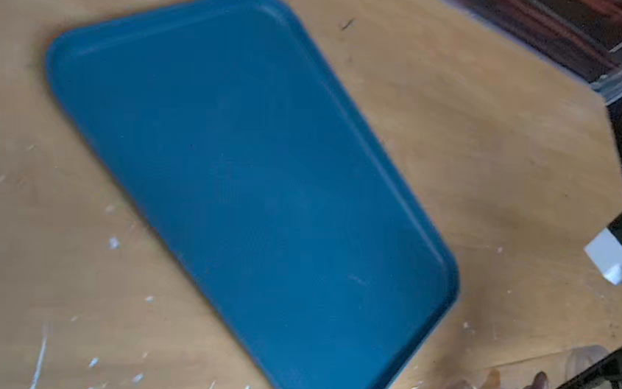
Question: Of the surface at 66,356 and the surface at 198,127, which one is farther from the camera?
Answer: the surface at 198,127

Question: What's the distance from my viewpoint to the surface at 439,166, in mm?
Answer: approx. 535 millimetres

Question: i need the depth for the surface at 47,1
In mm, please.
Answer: approx. 380 millimetres

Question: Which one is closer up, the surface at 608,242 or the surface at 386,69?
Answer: the surface at 608,242

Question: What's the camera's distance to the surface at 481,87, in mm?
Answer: approx. 651 millimetres

